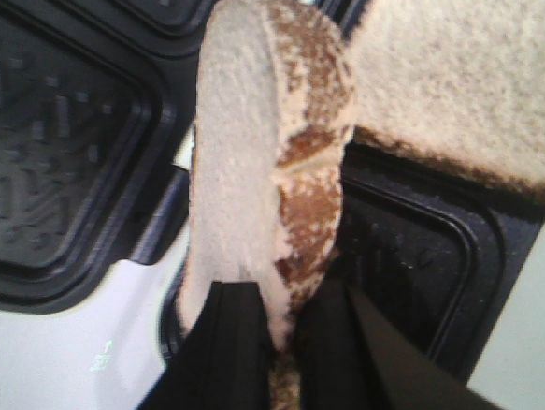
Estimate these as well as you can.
Point (510, 94) appears at a camera distance of 6.2 inches.
Out of point (500, 52) and point (129, 347), closest to the camera is point (500, 52).
The difference in camera distance, point (418, 158) minus point (263, 38), is 3.3 inches.
Point (242, 316) has a depth from the camera of 3.8 inches.
The distance from the camera to point (232, 301) is 4.0 inches.
